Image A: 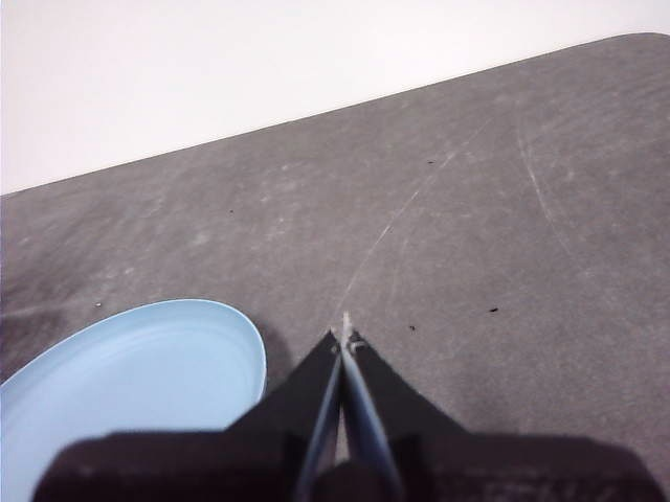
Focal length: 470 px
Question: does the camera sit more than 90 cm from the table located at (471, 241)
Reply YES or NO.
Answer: NO.

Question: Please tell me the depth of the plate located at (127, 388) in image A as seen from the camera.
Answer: 31.8 cm.

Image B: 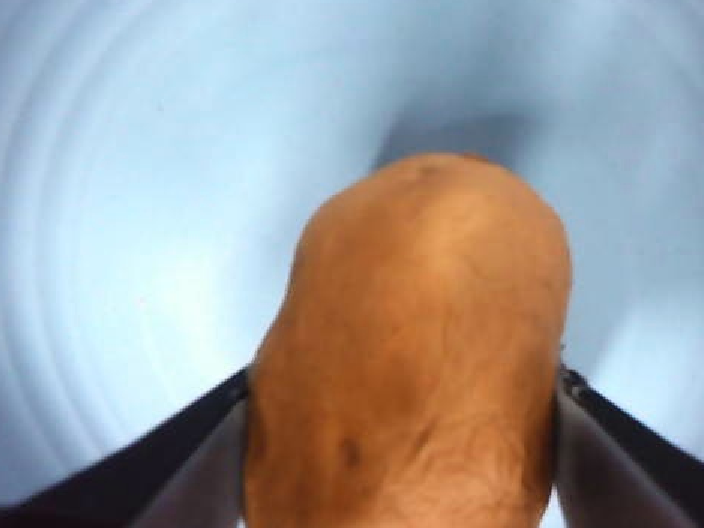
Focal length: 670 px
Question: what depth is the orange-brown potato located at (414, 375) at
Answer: 9.8 cm.

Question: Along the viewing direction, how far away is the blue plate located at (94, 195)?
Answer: 15.6 cm.

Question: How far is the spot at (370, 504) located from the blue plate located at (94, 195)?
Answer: 9.6 cm.

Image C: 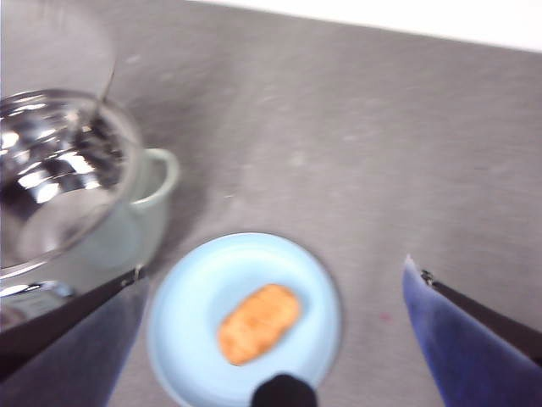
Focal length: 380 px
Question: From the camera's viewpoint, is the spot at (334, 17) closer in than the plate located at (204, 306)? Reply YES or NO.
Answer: NO.

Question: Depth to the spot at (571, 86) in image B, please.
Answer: 13.4 cm.

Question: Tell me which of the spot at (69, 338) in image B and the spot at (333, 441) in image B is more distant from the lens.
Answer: The spot at (69, 338) in image B.

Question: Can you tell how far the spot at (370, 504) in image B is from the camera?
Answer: 9.9 cm.

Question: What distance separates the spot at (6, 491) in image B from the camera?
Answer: 16.4 cm.

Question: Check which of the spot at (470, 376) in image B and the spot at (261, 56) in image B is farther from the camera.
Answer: The spot at (261, 56) in image B.

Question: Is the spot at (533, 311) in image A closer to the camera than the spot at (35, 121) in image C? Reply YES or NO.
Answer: YES.

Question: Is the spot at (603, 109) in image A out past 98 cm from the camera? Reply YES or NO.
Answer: NO.

